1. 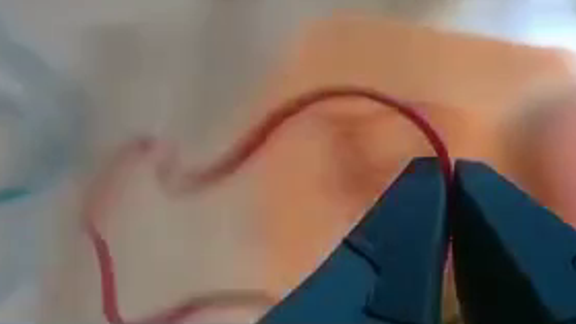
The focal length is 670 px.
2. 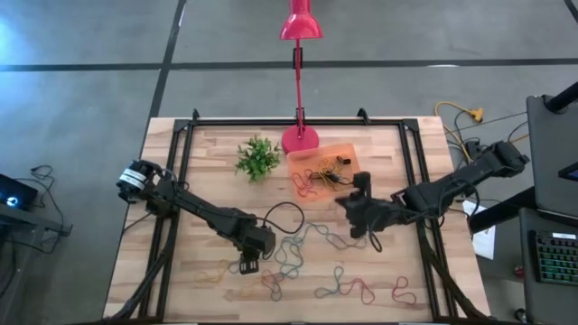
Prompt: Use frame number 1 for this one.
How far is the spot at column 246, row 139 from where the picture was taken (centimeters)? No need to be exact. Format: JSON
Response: {"answer_cm": 31}

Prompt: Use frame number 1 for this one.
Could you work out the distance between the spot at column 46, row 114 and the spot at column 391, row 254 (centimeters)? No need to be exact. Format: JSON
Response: {"answer_cm": 23}

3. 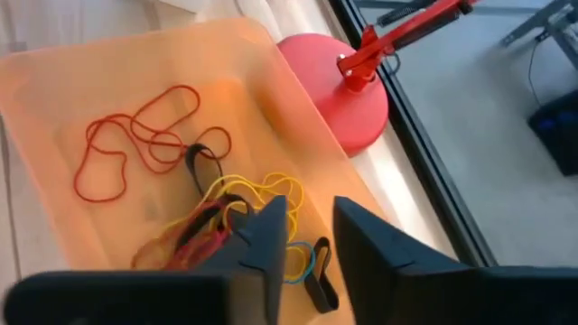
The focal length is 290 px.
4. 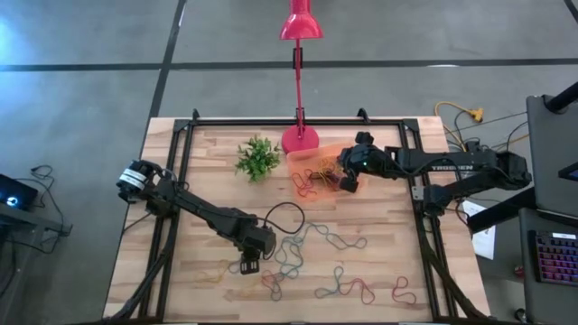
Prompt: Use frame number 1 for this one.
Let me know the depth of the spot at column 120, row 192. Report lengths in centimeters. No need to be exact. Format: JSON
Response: {"answer_cm": 28}

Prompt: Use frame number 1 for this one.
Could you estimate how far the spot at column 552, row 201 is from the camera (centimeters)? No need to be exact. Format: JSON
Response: {"answer_cm": 37}

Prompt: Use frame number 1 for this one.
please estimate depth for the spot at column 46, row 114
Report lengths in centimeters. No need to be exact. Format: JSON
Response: {"answer_cm": 28}

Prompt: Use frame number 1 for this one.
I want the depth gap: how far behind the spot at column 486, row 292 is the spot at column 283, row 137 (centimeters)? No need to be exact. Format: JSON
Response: {"answer_cm": 24}

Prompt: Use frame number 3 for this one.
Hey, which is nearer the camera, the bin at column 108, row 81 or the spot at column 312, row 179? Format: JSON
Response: {"answer": "bin at column 108, row 81"}

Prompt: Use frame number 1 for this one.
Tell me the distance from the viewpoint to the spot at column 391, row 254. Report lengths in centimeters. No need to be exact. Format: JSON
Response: {"answer_cm": 7}

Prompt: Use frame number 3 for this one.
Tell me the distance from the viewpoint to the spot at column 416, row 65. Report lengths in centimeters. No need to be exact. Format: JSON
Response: {"answer_cm": 192}

